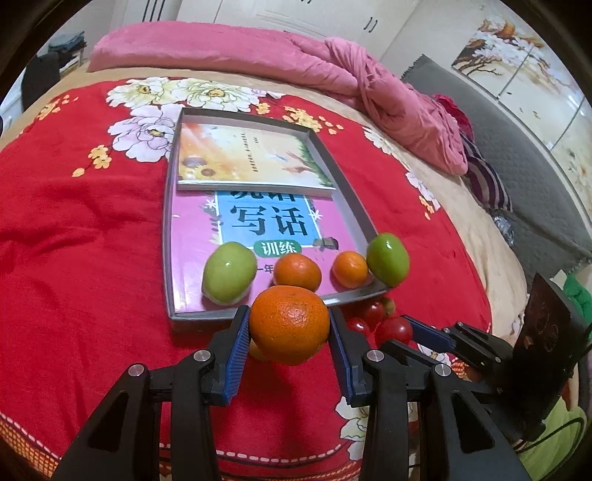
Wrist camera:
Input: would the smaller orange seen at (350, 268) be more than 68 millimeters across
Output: No
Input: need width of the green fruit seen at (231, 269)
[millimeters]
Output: 36 millimeters
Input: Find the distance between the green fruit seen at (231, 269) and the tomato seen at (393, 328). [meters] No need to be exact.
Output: 0.13 meters
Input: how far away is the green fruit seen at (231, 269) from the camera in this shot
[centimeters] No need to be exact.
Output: 16 centimeters
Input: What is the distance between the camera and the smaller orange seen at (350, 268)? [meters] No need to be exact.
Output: 0.22 meters
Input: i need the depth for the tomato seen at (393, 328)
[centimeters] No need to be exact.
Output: 16 centimeters
